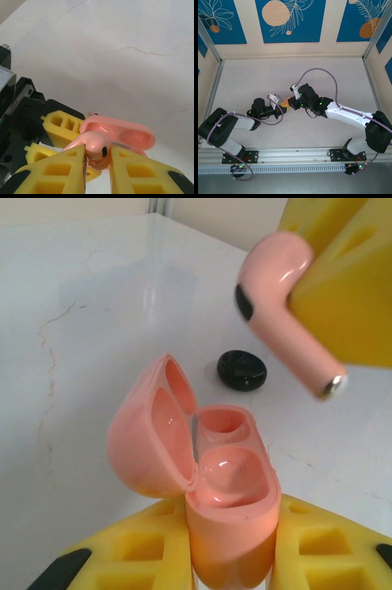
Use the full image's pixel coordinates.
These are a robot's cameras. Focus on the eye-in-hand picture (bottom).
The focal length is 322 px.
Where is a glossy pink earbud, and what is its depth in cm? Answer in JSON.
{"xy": [281, 304], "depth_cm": 5.4}
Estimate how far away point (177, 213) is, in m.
0.74
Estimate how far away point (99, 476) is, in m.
0.20
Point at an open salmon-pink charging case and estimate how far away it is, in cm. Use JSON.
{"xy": [211, 472], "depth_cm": 7.6}
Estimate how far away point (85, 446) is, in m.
0.22
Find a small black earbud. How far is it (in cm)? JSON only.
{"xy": [242, 369], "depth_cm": 30.3}
